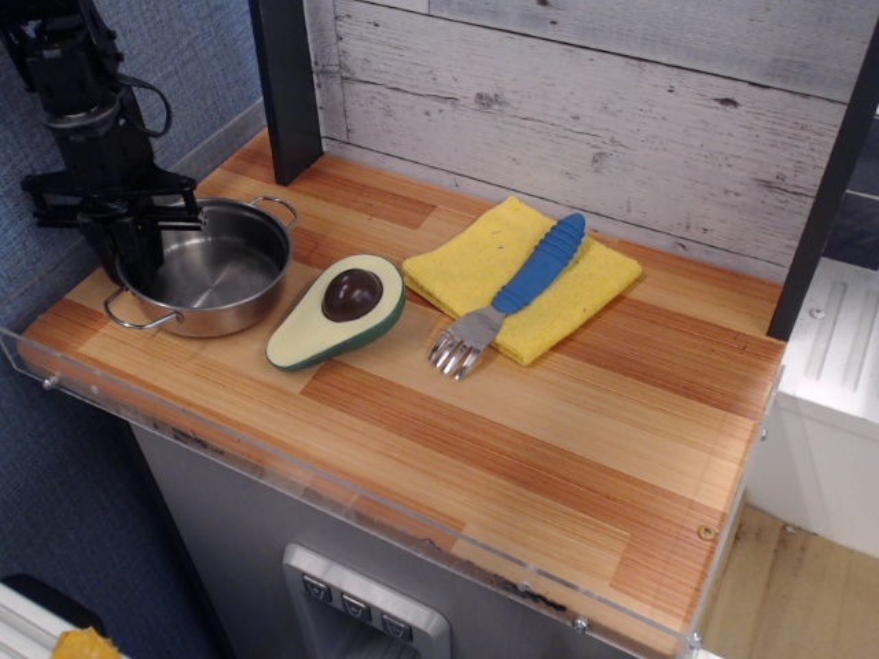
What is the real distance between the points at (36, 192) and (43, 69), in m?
0.09
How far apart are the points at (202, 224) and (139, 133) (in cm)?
6.2
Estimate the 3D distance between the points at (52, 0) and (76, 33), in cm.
6.2
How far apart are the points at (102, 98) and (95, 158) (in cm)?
3.3
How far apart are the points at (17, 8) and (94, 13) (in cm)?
4.5
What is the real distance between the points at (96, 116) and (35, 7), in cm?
6.6
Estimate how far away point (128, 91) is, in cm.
45.8
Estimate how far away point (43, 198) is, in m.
0.48
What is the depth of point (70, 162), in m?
0.45
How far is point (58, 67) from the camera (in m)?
0.41
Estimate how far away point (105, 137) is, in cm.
43.7
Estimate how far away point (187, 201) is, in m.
0.47
